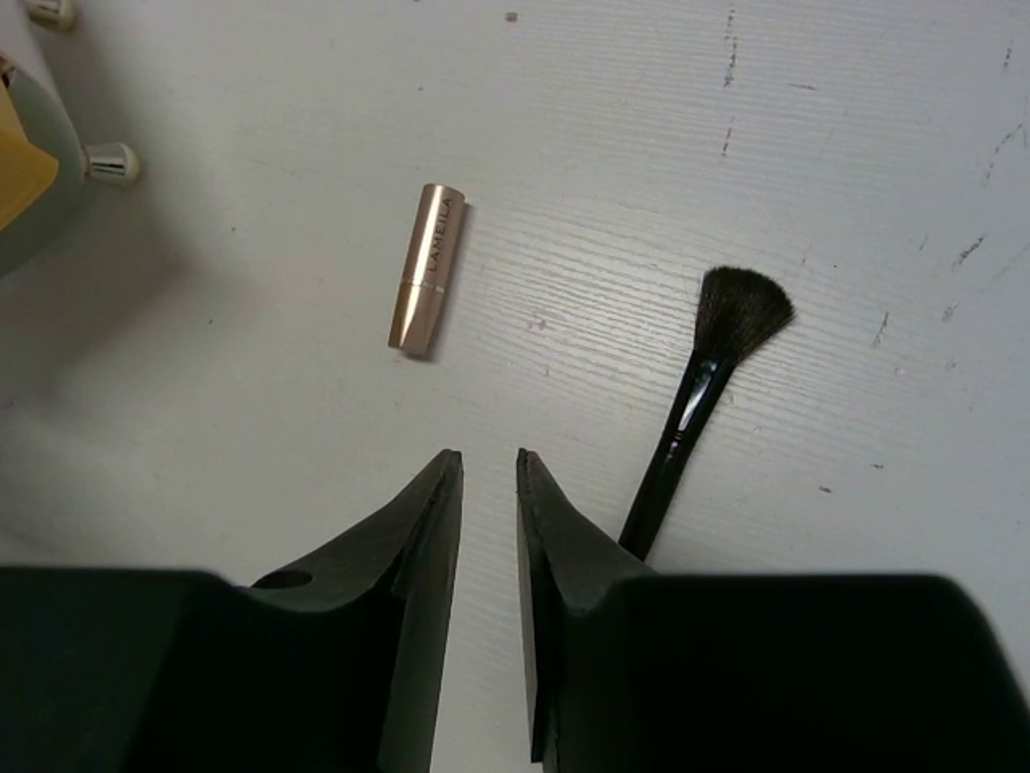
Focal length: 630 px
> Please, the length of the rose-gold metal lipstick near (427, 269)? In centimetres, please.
about 8.1 centimetres
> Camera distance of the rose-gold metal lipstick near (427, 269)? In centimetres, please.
about 29.6 centimetres
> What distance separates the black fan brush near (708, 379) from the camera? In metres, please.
about 0.266 metres
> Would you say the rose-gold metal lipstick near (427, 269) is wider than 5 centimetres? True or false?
false
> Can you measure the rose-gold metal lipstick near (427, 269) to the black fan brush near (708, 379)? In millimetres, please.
about 137 millimetres
